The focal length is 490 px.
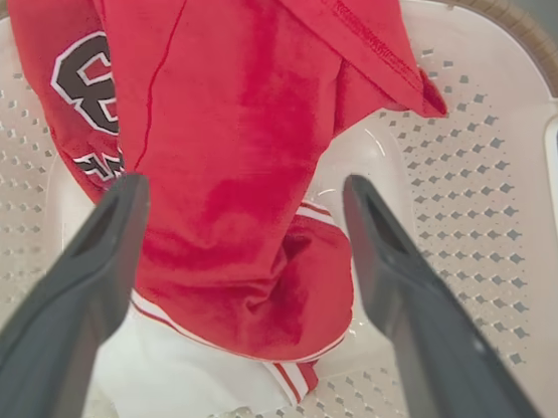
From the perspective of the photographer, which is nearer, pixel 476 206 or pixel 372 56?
pixel 372 56

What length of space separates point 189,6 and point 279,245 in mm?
124

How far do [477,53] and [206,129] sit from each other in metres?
0.15

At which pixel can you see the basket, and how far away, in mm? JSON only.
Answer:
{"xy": [492, 190], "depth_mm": 279}

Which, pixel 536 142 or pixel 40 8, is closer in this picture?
pixel 40 8

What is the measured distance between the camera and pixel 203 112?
0.23 m

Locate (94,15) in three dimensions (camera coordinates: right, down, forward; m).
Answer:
(-0.083, -0.088, 0.209)

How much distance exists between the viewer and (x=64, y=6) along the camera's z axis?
202 millimetres

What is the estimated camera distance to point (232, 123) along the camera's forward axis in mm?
230

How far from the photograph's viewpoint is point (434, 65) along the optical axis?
11.13 inches

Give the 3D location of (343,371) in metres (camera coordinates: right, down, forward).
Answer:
(0.040, 0.101, 0.318)

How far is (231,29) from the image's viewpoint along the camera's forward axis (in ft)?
0.70

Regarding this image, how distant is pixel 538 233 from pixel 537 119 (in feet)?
0.19

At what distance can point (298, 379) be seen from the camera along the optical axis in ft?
0.97

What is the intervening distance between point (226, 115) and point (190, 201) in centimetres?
4.6

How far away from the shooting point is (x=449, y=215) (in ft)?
1.02

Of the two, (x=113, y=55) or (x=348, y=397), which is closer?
(x=113, y=55)

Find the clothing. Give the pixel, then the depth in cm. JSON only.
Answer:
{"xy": [230, 122], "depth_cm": 23.0}

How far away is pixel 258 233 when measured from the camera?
249 millimetres
